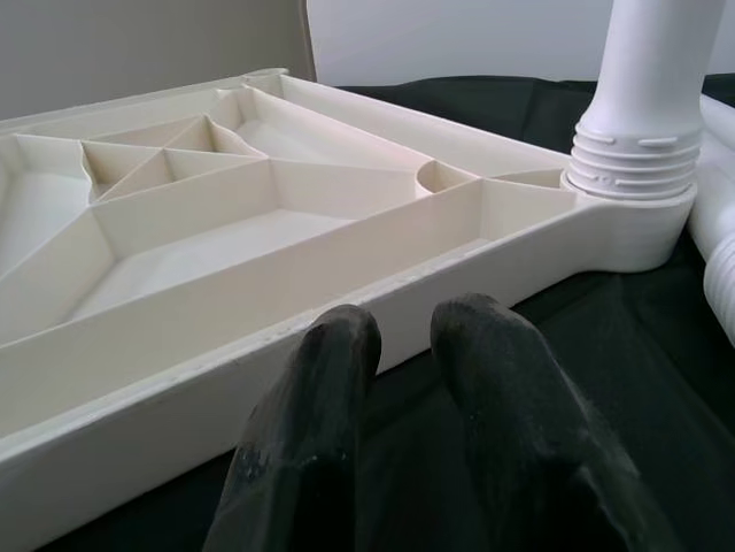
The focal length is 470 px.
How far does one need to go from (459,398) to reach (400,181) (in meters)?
0.137

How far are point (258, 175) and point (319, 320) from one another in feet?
0.494

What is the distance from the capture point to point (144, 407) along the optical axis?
0.338ft

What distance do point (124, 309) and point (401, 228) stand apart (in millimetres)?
92

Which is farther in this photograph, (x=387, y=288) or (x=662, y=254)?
(x=662, y=254)

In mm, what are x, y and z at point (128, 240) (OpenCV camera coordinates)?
(-105, -13, 203)

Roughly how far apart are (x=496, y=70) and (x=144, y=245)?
0.391 meters

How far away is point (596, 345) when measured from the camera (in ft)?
0.465

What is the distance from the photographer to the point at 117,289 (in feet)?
0.602

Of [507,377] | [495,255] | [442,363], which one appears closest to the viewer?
[507,377]

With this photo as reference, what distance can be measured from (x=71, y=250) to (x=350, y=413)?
0.525ft

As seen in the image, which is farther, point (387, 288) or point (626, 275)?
point (626, 275)

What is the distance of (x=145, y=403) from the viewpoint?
4.04 inches

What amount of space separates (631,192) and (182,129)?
0.793 feet

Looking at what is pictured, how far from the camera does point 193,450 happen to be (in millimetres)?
113

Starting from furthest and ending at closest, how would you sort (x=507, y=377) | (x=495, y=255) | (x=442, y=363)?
(x=495, y=255)
(x=442, y=363)
(x=507, y=377)

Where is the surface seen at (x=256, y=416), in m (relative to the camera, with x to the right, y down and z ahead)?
(-0.017, 0.022, 0.070)

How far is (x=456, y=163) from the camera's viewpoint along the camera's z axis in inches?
9.27

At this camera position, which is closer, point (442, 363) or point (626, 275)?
point (442, 363)

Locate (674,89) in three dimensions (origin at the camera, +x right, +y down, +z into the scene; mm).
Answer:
(99, -58, 150)

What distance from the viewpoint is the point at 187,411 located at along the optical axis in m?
0.109

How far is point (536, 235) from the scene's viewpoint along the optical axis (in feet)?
0.494

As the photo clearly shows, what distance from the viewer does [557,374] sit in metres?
0.066
